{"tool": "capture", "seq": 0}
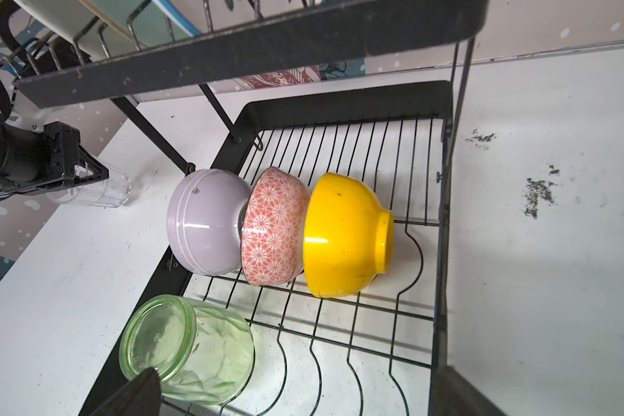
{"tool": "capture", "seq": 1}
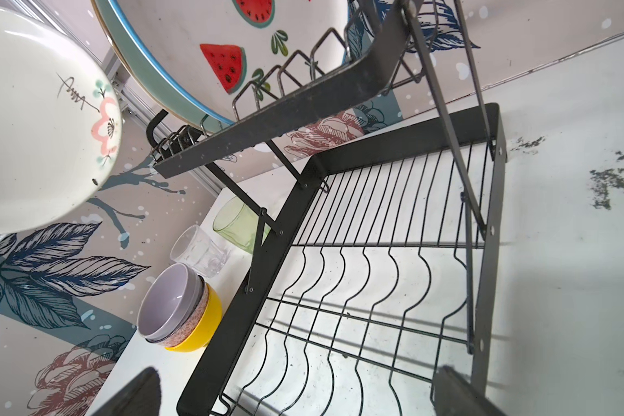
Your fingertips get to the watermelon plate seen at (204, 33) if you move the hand 6.0 centimetres left, 11.1 centimetres up and 15.5 centimetres forward.
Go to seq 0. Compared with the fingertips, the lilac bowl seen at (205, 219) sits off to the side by 8.6 centimetres left.
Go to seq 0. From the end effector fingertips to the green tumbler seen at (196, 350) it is 14.1 centimetres.
